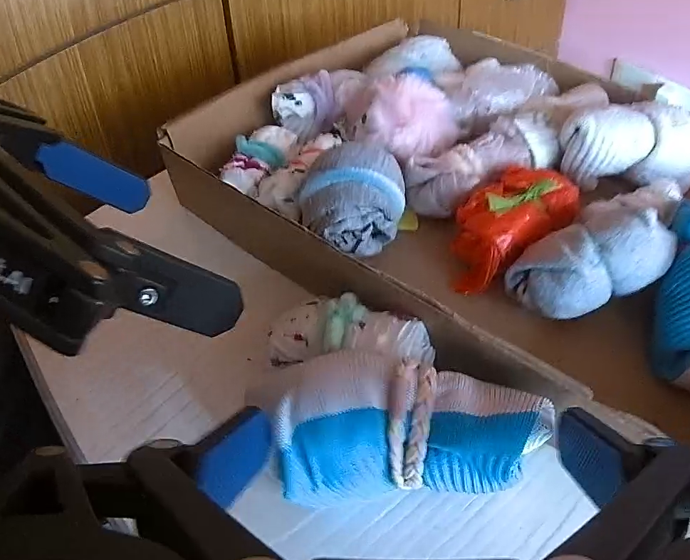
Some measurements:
Q: i need the depth for the point at (x=124, y=221)
Use inches. Digits only.
A: 12.1
Q: Is the point at (x=253, y=417) located more distant from the camera compared to the point at (x=653, y=82)?
A: no
Q: Could you check which is nearer to the camera, the point at (x=206, y=326) or the point at (x=660, y=316)?
A: point at (x=206, y=326)
Q: Tell me which of the point at (x=588, y=320) and the point at (x=383, y=111) is more distant from the lens.
A: point at (x=383, y=111)
